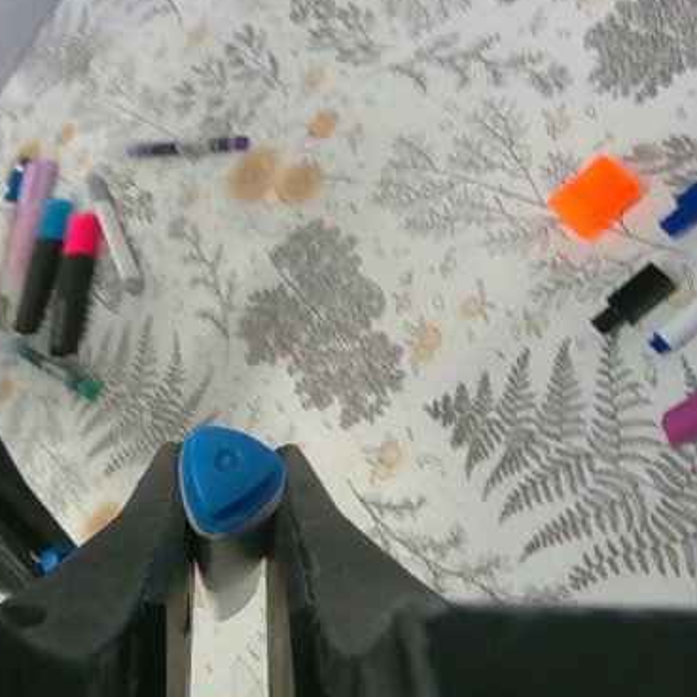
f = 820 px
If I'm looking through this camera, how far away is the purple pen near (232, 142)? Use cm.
53.1 cm
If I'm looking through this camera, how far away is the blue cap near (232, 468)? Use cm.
11.8 cm
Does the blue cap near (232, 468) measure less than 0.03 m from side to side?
Yep
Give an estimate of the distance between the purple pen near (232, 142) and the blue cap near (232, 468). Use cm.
44.2 cm
